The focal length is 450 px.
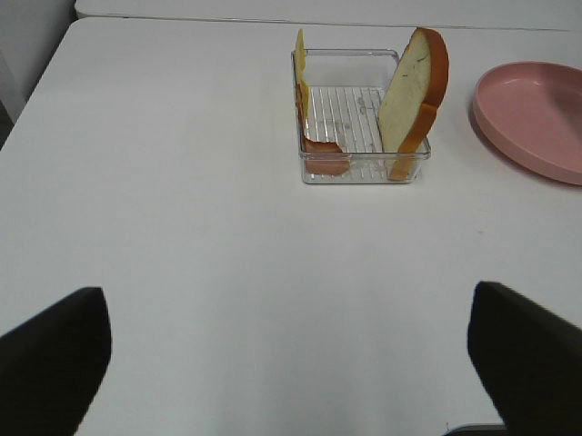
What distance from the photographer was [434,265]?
41.8 cm

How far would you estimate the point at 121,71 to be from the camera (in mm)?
587

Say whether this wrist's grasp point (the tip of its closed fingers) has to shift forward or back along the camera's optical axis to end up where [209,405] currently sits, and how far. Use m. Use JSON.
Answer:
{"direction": "forward", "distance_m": 0.206}

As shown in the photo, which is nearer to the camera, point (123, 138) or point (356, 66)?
point (123, 138)

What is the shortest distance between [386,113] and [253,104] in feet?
0.539

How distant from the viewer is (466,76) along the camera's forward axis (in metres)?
0.624

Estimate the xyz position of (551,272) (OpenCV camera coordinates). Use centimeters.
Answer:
(24.3, 6.9, 42.0)

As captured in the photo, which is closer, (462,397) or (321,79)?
(462,397)

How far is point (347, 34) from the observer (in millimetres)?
681

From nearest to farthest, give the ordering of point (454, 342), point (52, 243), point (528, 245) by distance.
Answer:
point (454, 342) < point (52, 243) < point (528, 245)

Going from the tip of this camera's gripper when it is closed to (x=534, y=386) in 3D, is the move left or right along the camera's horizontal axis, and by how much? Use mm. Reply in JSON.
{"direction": "right", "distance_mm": 51}

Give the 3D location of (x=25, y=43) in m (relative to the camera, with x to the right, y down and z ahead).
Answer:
(-0.334, -0.196, 0.572)

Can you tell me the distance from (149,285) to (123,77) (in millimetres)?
313

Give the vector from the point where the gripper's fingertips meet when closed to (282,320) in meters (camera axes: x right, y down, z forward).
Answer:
(-0.006, 0.070, 0.253)

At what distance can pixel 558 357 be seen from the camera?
0.086 m

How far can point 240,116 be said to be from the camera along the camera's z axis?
0.543m

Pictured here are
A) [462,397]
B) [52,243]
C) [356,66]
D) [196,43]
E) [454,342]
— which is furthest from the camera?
[196,43]

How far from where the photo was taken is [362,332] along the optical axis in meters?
0.370

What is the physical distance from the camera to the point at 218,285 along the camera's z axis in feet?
1.287

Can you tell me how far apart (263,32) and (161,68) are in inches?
6.59

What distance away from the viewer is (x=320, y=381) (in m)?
0.342

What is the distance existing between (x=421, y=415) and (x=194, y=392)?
0.167 metres

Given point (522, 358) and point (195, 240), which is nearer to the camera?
point (522, 358)

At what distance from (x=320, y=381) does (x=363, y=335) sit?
0.172 feet

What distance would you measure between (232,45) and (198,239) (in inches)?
13.27

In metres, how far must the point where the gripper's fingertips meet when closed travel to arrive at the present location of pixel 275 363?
0.248

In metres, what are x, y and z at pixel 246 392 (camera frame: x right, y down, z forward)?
(-0.031, 0.144, 0.334)
